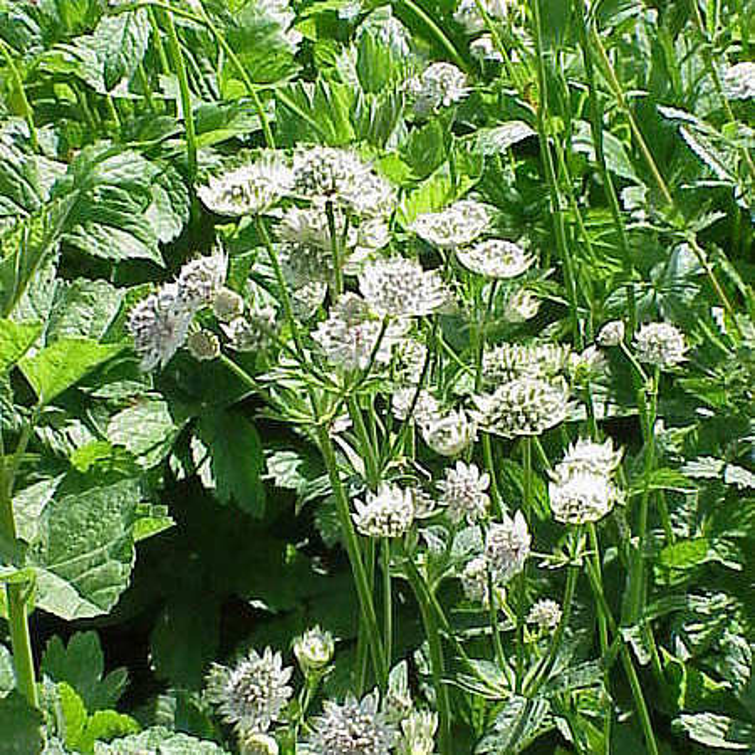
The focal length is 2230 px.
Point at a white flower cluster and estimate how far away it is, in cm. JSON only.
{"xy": [175, 309], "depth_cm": 73.6}
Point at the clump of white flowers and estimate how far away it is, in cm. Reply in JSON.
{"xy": [247, 188], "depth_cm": 76.2}
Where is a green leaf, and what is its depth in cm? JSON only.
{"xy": [86, 546], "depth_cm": 69.7}
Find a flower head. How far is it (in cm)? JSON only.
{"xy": [524, 406], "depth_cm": 75.8}
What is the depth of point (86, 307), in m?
0.888
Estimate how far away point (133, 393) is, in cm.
92.8
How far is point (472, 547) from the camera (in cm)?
82.7
